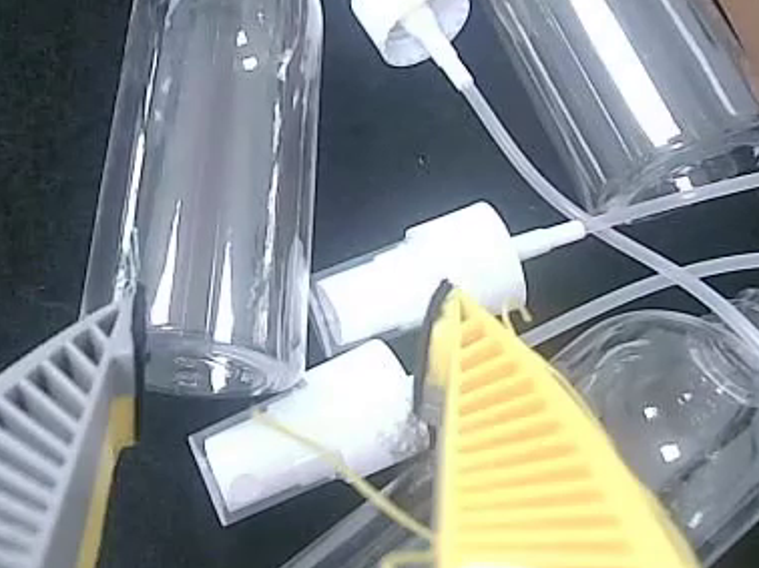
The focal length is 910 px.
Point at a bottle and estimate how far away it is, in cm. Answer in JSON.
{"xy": [203, 217], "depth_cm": 17.6}
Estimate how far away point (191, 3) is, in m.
0.198
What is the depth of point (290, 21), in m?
0.198
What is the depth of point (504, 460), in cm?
10.1
